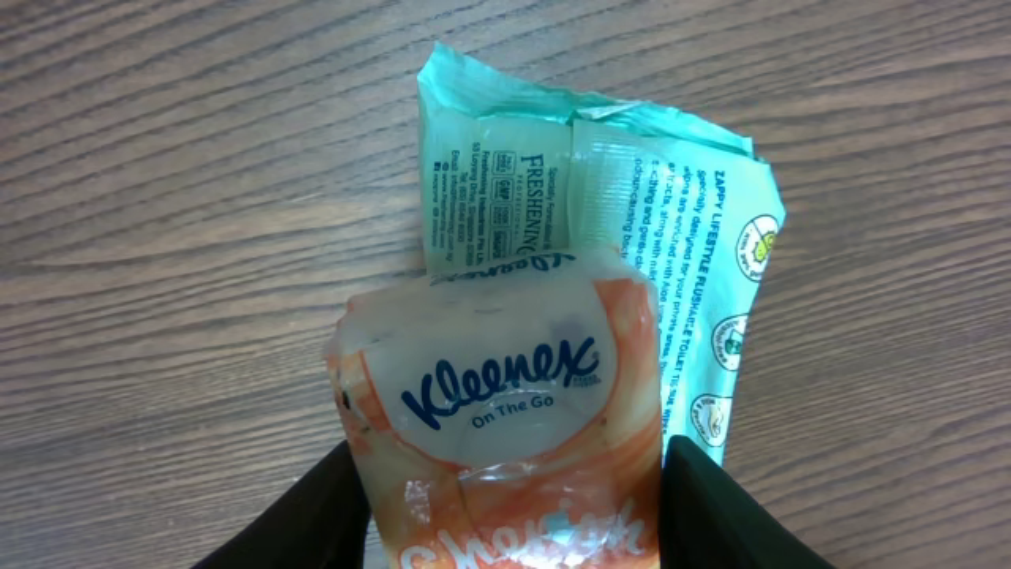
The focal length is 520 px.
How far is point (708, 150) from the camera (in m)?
0.094
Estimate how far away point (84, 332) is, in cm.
20.7
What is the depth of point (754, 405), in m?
0.233
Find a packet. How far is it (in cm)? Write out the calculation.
Pixel: (493, 357)
Edges: (344, 420), (659, 406)
Size in pixels = √((659 - 344)² + (420 - 406)²) = 315 px
Physical size ≈ 4.9 cm
Depth = focal length · physical size / size in pixels = 520 · 4.9 / 315 = 8.1 cm
